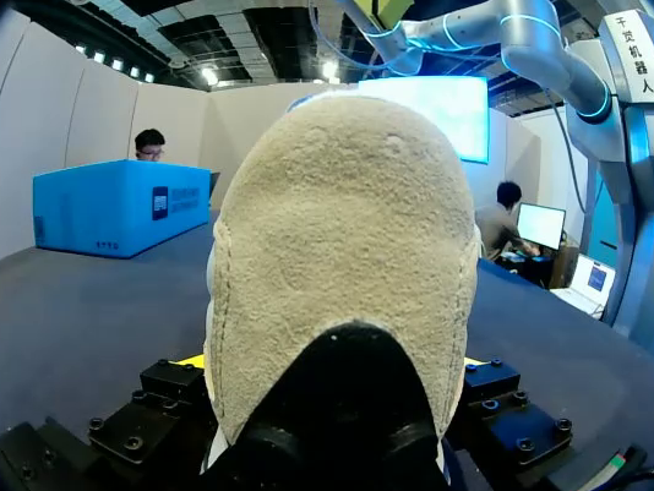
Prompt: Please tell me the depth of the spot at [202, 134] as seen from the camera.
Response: Around 2.33 metres.

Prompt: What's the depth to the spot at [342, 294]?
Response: Around 0.06 metres.

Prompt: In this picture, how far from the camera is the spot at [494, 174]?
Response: Around 1.97 metres.

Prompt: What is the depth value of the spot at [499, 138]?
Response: Around 1.91 metres.

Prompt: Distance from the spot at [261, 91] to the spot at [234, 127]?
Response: Around 0.45 metres.

